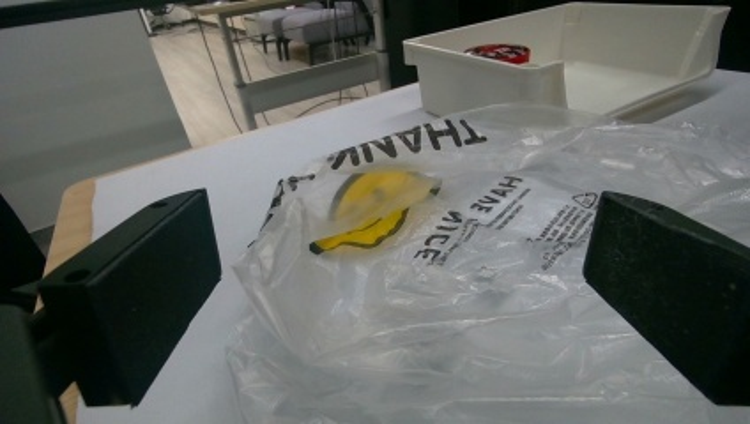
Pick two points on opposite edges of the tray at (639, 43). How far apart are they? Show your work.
True size ≈ 35.4 cm
Edges: (403, 57), (715, 62)
Apparent size = sqrt((715 - 403)^2 + (62 - 57)^2) = 312 px
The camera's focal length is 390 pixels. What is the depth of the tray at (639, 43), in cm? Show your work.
Depth = focal length * true size / apparent size = 390 * 35.4 / 312 = 44.2 cm
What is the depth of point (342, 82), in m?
1.697
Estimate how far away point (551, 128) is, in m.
0.306
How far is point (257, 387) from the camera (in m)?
0.179
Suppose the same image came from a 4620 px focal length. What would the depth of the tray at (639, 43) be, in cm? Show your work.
Depth = focal length * true size / apparent size = 4620 * 35.4 / 312 = 524.2 cm
